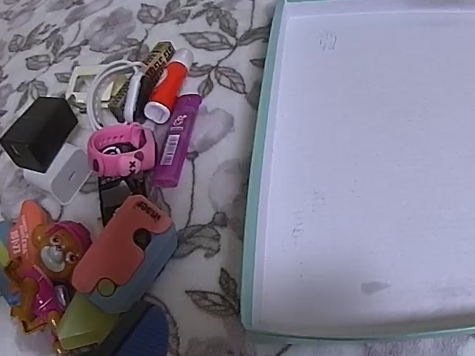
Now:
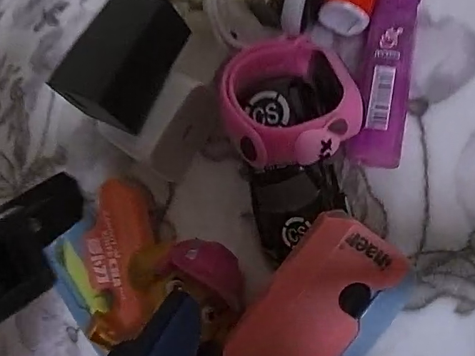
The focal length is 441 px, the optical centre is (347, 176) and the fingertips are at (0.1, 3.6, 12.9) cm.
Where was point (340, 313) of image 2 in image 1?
[133, 245]
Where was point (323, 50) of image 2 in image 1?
[145, 129]
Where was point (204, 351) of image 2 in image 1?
[65, 280]
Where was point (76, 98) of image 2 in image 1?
[14, 148]
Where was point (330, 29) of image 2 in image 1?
[152, 120]
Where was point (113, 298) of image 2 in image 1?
[20, 259]
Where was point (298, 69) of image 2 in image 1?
[130, 139]
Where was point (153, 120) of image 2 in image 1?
[53, 166]
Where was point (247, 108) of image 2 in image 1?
[100, 154]
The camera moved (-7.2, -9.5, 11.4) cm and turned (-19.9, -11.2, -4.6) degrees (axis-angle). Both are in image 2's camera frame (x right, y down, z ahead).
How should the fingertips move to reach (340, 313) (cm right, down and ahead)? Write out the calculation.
Same point in image 1: (133, 245)
Lens distortion: significant, but it mostly cancels in the depth
Corrected for the turn = (133, 245) rotated by (19.9, 11.2, 4.6) degrees = (232, 77)
Parallax in y = 77 - 313 = -236 px
Pixels from centre = 77 - 176 = -99 px
Depth = (focal length * move down - pixels from centre * move ahead) / parallax = (441 * (-9.5) - (-99) * 11.4) / (-236) = (-4189.5 - (-1128.6)) / (-236) = -3060.9 / (-236) = 13.0 cm
Right of the camera ~ -0.2 cm
Down from the camera ~ 4.2 cm
Offset = (right, down, depth) - fingertips = (-0.2, 4.2, 13.0) - (0.1, 3.6, 12.9) = (-0.3, 0.6, 0.1) cm
Between the fingers? yes
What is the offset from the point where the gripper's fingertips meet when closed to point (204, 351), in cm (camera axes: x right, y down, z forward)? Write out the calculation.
Same point in image 1: (65, 280)
Lens distortion: significant, but it mostly cancels in the depth
Corrected for the turn = (65, 280) rotated by (19.9, 11.2, 4.6) degrees = (176, 105)
Parallax in y = 105 - 351 = -246 px
Pixels from centre = 105 - 176 = -71 px
Depth = (focal length * move down - pixels from centre * move ahead) / parallax = (441 * (-9.5) - (-71) * 11.4) / (-246) = (-4189.5 - (-809.4)) / (-246) = -3380.1 / (-246) = 13.7 cm
Right of the camera ~ -4.9 cm
Down from the camera ~ 6.0 cm
Offset = (right, down, depth) - fingertips = (-4.9, 6.0, 13.7) - (0.1, 3.6, 12.9) = (-5.0, 2.4, 0.8) cm
Between the fingers? no
